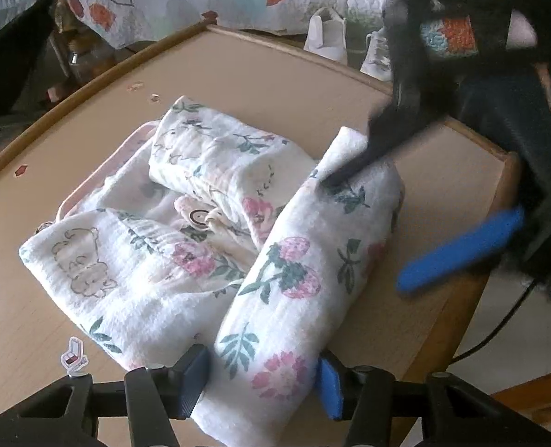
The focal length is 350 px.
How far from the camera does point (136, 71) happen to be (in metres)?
0.346

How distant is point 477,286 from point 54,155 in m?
0.351

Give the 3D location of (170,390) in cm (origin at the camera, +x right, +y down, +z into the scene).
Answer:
(-3.0, 4.7, 8.9)

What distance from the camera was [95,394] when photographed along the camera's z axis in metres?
0.078

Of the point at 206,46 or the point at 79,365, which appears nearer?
the point at 79,365

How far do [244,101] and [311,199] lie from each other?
0.176m

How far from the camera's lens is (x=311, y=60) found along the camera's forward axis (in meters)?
0.347

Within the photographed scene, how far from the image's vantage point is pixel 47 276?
0.549ft

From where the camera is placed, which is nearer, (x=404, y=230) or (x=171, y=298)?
(x=171, y=298)

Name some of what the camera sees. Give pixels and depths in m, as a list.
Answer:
- small sticker (73, 358): 0.167 m
- white floral garment (119, 251): 0.178 m

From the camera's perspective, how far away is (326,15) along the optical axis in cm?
73.8

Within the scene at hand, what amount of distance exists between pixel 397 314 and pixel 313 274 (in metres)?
0.076

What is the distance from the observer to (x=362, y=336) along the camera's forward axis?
0.578ft

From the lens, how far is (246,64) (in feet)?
1.125

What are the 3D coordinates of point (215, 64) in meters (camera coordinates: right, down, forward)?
(-0.062, -0.173, 0.344)

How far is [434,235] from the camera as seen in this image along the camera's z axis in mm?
215

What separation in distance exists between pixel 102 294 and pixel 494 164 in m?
0.312
